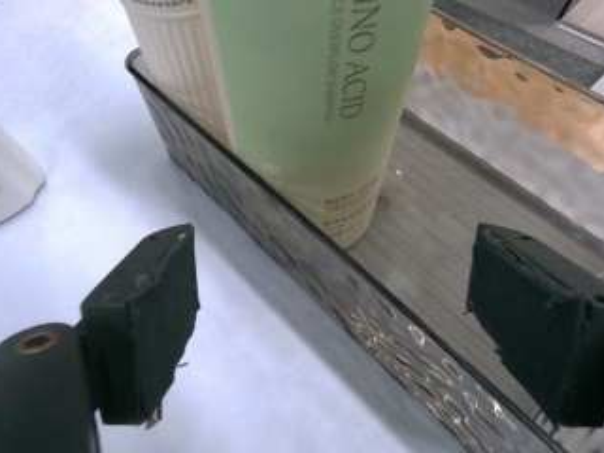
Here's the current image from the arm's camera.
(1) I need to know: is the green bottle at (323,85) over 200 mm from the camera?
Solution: No
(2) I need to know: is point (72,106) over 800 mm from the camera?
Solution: No
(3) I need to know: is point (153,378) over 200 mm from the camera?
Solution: No
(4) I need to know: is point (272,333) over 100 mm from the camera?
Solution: Yes
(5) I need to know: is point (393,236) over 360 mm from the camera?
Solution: No
